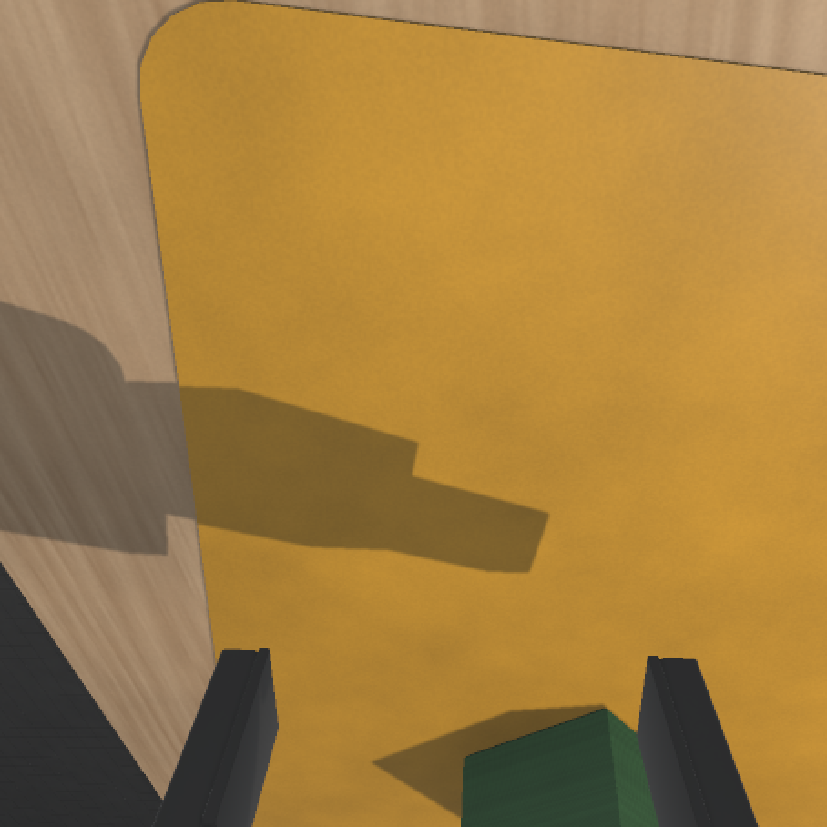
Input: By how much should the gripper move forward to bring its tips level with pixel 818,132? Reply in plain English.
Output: The forward distance from the fingertips along the gripper's axis to pixel 818,132 is 15 mm.
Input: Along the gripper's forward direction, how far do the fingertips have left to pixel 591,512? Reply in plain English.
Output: Along the gripper's pointing direction, pixel 591,512 lies ahead of the fingertips by 36 mm.
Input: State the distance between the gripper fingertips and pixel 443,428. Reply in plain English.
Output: The gap from the gripper tips to pixel 443,428 is around 54 mm.
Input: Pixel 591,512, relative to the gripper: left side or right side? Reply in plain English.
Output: Compared with the jaws, pixel 591,512 is off to the right.
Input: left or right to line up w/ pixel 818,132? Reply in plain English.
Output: For alignment with pixel 818,132, the direction of travel is right.
